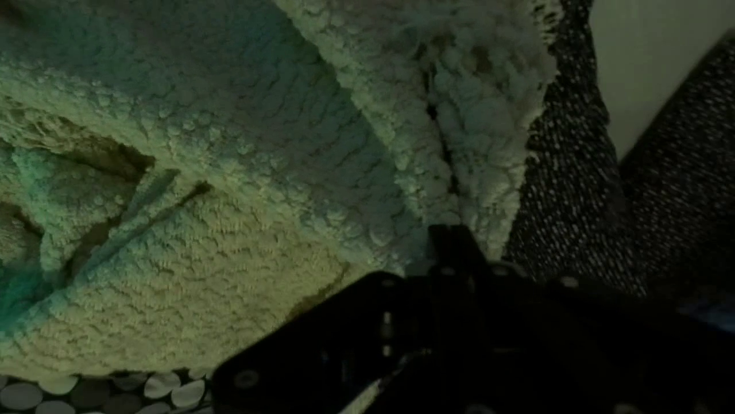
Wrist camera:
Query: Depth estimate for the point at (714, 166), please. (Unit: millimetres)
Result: It's about 564 millimetres away.
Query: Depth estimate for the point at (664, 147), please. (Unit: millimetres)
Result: It's about 576 millimetres away.
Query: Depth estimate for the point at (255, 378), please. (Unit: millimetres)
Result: It's about 85 millimetres away.
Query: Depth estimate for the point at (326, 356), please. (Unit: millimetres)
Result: It's about 95 millimetres away.
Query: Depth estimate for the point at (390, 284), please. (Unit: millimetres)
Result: It's about 120 millimetres away.
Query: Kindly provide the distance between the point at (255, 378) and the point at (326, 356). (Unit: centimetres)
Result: That's roughly 1.7 centimetres.
